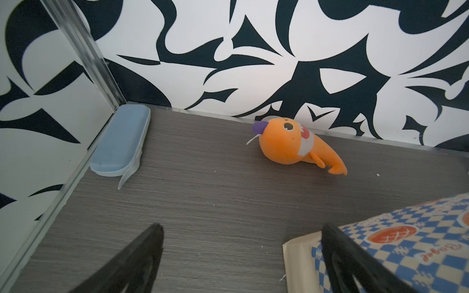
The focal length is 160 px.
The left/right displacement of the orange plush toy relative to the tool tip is 10.9 cm to the right.
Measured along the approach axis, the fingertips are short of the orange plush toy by 24.1 cm.
